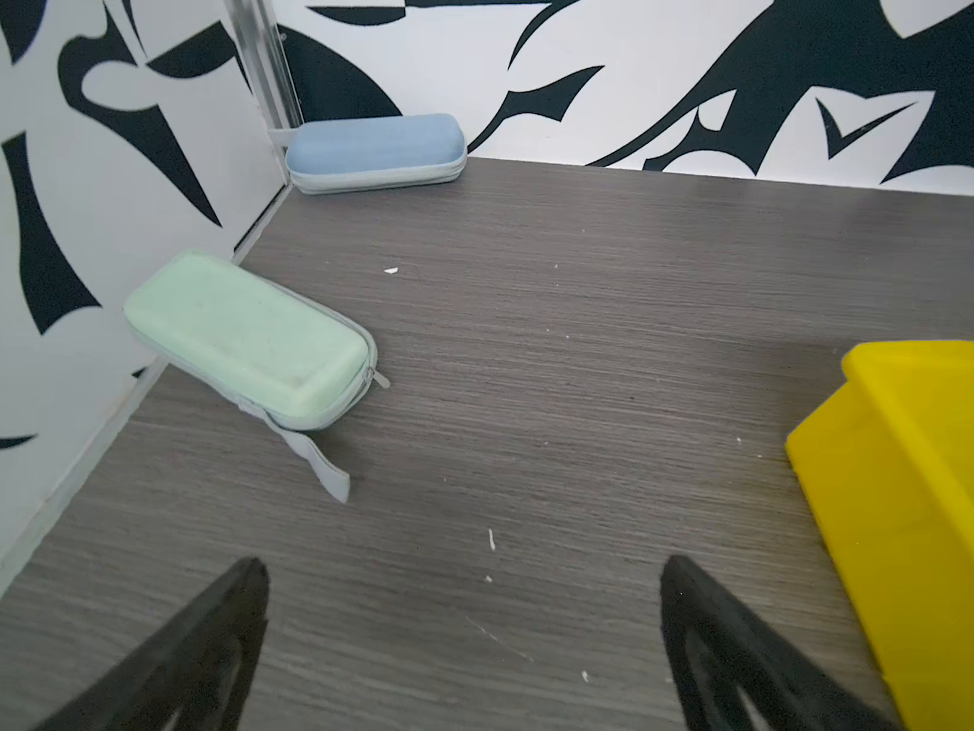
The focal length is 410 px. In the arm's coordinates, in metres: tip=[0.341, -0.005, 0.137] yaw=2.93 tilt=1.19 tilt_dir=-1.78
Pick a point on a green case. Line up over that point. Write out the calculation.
Green case: at (245, 335)
Spot straight below the gripper: (455, 666)
Error right in the picture: about -0.124 m
Error up in the picture: about 0.150 m
Picture right, in the arm's axes = (cos(yaw), sin(yaw)) = (cos(2.93), sin(2.93)) = (-0.978, 0.210)
Picture up, in the arm's axes = (-sin(yaw), cos(yaw)) = (-0.210, -0.978)
Move = error right * picture right + error up * picture up = -0.124 * (-0.978, 0.210) + 0.150 * (-0.210, -0.978) = (0.090, -0.173) m
New position = tip + move = (0.341, -0.005) + (0.090, -0.173) = (0.431, -0.178) m
Length of the move = sqrt(0.090^2 + (-0.173)^2) = 0.195 m
Lined up before moving (within 0.02 m)? 0.195 >= 0.02, so no
